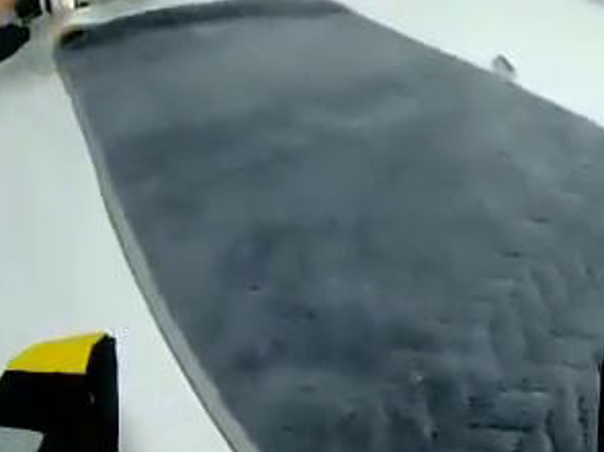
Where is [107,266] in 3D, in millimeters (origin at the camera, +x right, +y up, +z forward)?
(-93, -22, 193)

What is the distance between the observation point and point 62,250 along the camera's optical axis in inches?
7.82

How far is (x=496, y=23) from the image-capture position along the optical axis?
1.622 ft

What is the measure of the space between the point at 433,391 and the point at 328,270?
6.9cm

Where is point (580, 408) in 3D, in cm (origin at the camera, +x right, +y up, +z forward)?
(9.9, -7.4, 12.8)

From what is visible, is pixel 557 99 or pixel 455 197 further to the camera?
pixel 557 99

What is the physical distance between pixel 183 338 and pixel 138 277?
41 millimetres

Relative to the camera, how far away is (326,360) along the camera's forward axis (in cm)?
15.5

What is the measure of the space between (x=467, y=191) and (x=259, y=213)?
11.3 cm

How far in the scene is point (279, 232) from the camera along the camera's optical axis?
205 mm

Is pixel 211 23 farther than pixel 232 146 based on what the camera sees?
Yes

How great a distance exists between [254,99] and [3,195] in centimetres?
19.3

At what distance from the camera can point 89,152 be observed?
0.264 m

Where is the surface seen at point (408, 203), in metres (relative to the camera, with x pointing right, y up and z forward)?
(0.055, 0.011, 0.219)

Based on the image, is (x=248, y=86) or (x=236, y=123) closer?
(x=236, y=123)

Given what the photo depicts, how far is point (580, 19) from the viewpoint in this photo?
570mm

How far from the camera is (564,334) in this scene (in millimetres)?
153

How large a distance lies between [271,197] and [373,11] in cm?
40.6

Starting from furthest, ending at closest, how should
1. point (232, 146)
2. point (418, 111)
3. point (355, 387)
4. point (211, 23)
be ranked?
point (211, 23) > point (418, 111) > point (232, 146) > point (355, 387)

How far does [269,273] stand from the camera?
187 mm

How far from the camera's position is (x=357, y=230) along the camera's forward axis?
0.675 ft

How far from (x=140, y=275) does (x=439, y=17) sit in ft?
1.634

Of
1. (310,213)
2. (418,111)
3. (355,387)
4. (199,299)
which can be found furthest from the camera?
(418,111)
